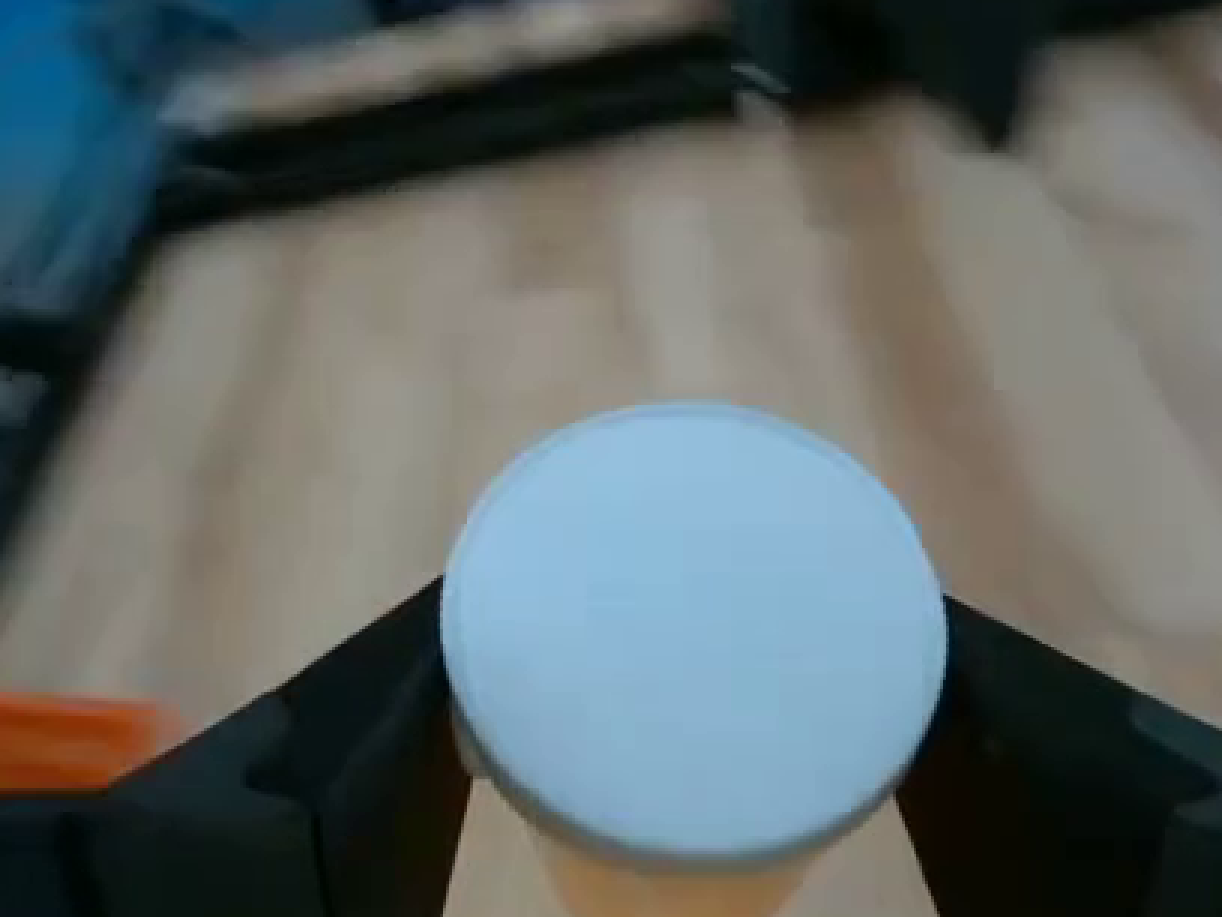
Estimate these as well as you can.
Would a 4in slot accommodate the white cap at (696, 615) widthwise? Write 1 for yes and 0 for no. 1
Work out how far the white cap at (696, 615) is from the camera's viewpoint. 83mm
